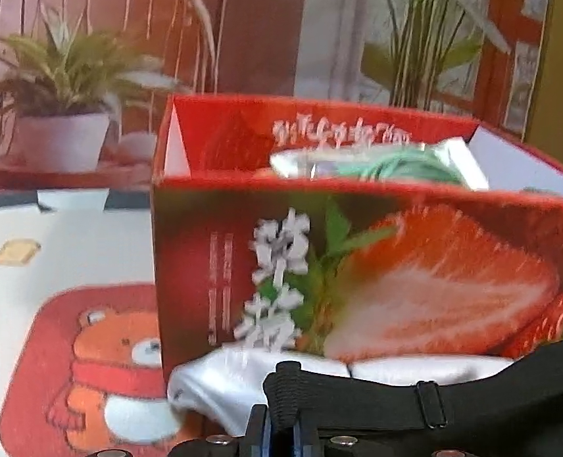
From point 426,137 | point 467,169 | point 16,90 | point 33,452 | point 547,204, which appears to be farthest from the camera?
point 16,90

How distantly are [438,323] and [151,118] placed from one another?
529mm

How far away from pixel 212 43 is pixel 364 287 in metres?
0.50

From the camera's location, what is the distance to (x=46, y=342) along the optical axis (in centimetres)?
29.8

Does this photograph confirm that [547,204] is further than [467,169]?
No

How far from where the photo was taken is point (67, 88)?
2.067 feet

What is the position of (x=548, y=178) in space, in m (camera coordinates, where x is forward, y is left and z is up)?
(0.361, -0.218, 0.047)

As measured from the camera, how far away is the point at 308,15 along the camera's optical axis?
2.108ft

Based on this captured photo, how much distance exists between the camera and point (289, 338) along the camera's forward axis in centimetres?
26.2

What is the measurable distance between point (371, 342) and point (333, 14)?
52.5cm

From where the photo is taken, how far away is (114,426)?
0.24m

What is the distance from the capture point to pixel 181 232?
0.23 meters

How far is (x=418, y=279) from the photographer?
10.23 inches

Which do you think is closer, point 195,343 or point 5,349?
point 195,343

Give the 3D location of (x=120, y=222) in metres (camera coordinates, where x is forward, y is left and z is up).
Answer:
(0.477, 0.162, 0.009)

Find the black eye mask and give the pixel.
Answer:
(518, 423)

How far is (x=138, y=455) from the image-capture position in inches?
8.84

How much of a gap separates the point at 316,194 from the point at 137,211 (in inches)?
12.66
